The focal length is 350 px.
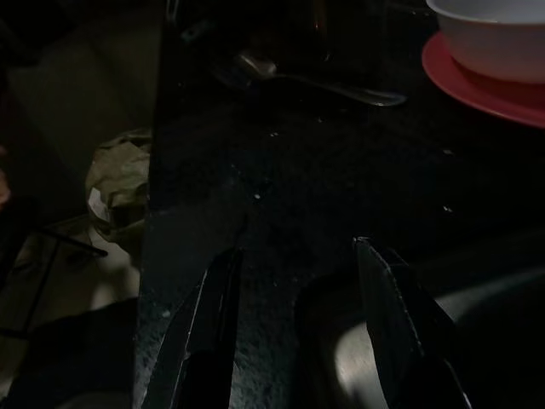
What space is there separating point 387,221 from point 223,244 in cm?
8.8

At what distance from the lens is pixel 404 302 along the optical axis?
0.08m

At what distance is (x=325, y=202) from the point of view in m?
0.20

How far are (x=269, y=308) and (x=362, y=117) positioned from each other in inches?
6.81

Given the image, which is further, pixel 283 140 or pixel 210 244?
pixel 283 140

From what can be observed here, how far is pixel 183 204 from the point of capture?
8.58 inches

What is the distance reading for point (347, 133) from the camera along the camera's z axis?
0.834ft

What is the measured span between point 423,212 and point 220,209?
0.380 feet

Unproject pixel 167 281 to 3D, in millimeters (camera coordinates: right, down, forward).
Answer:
(-52, 41, 171)

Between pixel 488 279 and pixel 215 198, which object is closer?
pixel 488 279

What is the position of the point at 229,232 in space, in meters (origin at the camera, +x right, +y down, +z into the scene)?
(-0.024, 0.019, 0.193)

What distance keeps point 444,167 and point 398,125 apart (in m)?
0.05

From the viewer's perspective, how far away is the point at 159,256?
0.608ft

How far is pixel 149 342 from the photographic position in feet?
0.48

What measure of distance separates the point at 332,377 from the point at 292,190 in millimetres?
109

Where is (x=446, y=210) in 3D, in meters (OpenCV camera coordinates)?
(0.093, 0.006, 0.184)

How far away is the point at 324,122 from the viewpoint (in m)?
0.27

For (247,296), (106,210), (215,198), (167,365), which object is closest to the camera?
(167,365)

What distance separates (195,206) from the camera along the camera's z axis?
216 mm

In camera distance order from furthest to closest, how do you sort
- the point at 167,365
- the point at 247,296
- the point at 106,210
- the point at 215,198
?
1. the point at 106,210
2. the point at 215,198
3. the point at 247,296
4. the point at 167,365

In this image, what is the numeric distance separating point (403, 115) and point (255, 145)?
0.11m

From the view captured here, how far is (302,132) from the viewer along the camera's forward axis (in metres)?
0.26

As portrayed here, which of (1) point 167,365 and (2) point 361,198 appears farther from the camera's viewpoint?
(2) point 361,198
